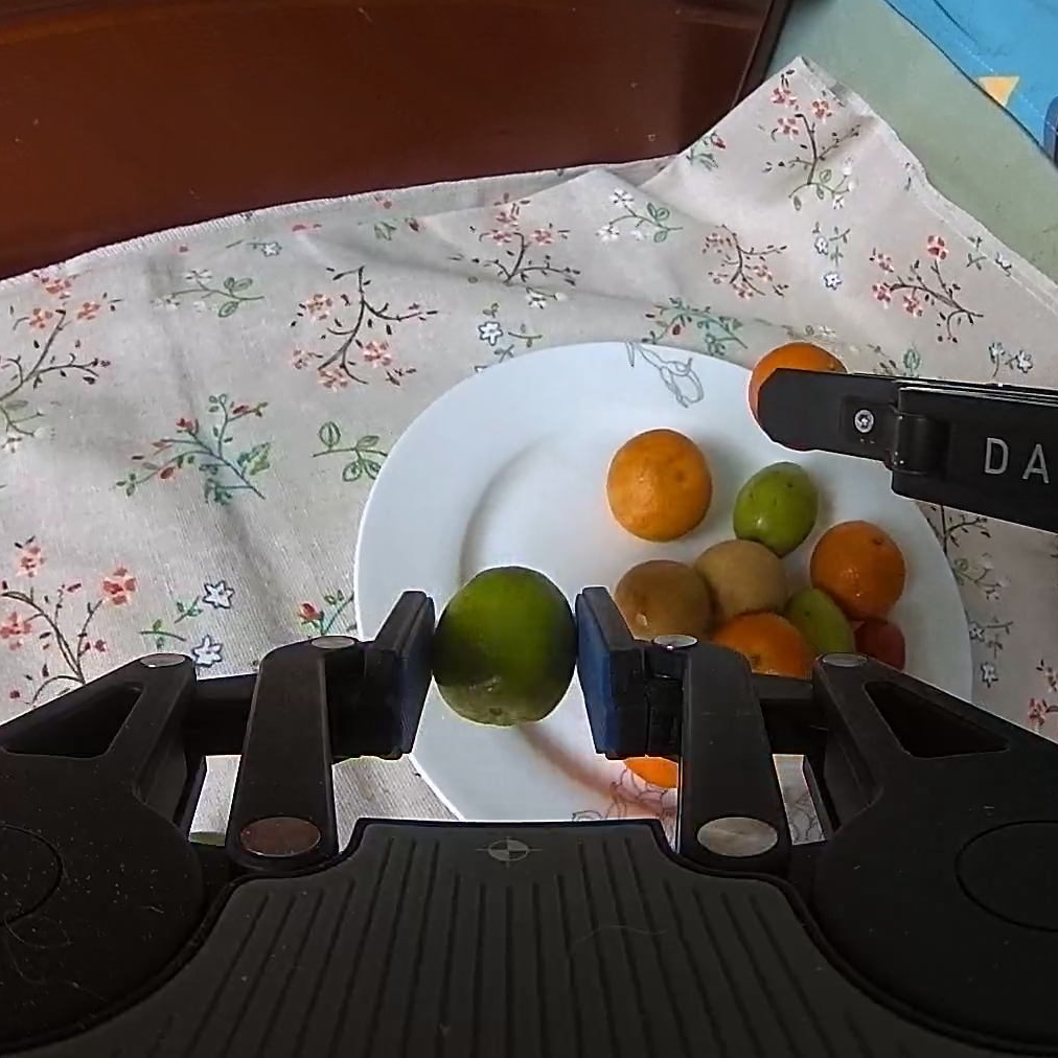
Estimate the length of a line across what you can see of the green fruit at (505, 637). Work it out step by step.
Actual size ≈ 3.0 cm
Edges: (501, 727), (509, 566)
Apparent size = √((509 − 501)² + (727 − 566)²) = 161 px
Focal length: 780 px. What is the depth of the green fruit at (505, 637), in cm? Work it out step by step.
Depth = focal length × actual size ÷ apparent size = 780 × 3.0 ÷ 161 = 14.5 cm
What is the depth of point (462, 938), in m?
0.049
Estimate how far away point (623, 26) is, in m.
0.323
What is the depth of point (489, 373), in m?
0.269
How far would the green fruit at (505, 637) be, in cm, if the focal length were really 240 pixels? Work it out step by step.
Depth = focal length × actual size ÷ apparent size = 240 × 3.0 ÷ 161 = 4.5 cm
